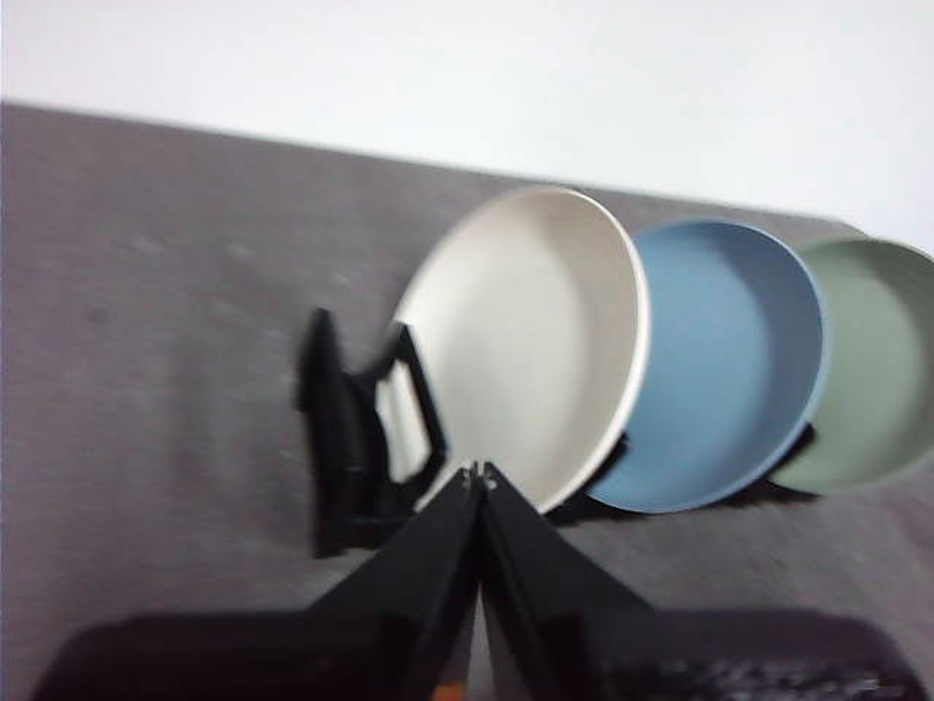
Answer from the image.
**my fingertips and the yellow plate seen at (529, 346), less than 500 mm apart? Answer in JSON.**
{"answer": true}

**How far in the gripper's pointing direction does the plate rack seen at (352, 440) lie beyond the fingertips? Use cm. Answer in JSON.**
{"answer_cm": 18.3}

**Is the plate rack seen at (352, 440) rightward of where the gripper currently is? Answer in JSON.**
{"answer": false}

